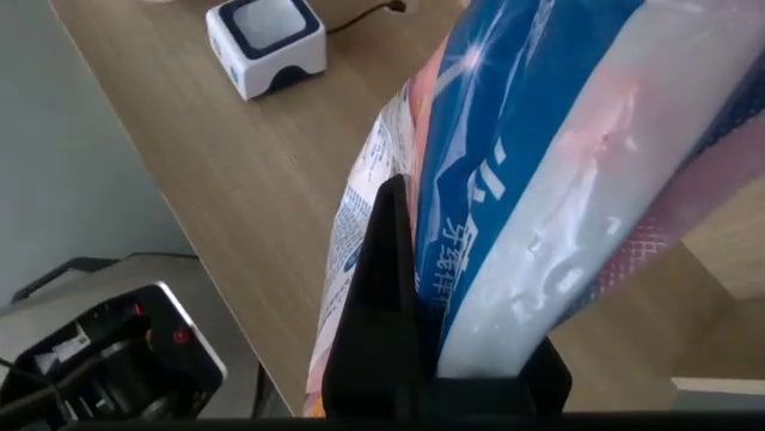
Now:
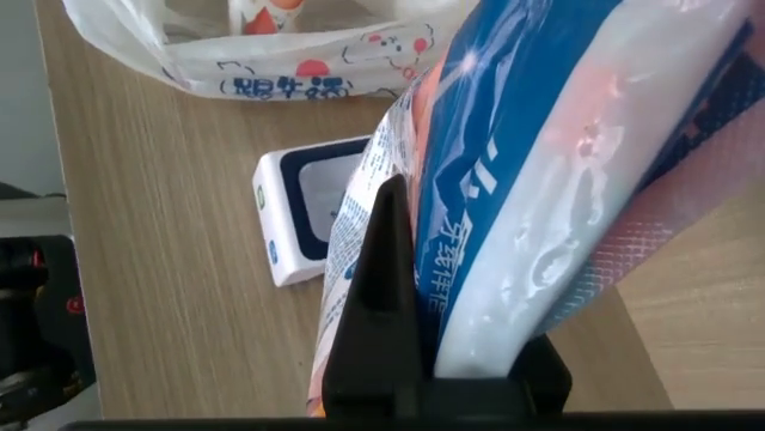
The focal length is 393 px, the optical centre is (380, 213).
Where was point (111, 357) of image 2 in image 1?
[157, 175]
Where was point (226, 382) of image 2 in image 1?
[234, 177]
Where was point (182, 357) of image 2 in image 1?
[200, 168]
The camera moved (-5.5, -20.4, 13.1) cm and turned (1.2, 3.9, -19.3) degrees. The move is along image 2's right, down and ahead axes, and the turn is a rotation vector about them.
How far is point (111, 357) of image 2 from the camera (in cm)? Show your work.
Same point in image 1: (157, 175)
Lens distortion: small
With the camera's turn undone = (157, 175) rotated by (-1.2, -3.9, 19.3) degrees = (147, 103)
Parallax in y = 103 - 357 = -254 px
Pixels from centre = 103 - 213 = -110 px
Depth = (focal length * move down - pixels from centre * move ahead) / parallax = (393 * (-20.4) - (-110) * 13.1) / (-254) = (-8017.2 - (-1441)) / (-254) = -6576.2 / (-254) = 25.9 cm
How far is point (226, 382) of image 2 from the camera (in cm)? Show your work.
Same point in image 1: (234, 177)
Lens distortion: small
With the camera's turn undone = (234, 177) rotated by (-1.2, -3.9, 19.3) degrees = (223, 132)
Parallax in y = 132 - 382 = -250 px
Pixels from centre = 132 - 213 = -81 px
Depth = (focal length * move down - pixels from centre * move ahead) / parallax = (393 * (-20.4) - (-81) * 13.1) / (-250) = (-8017.2 - (-1061.1)) / (-250) = -6956.1 / (-250) = 27.8 cm
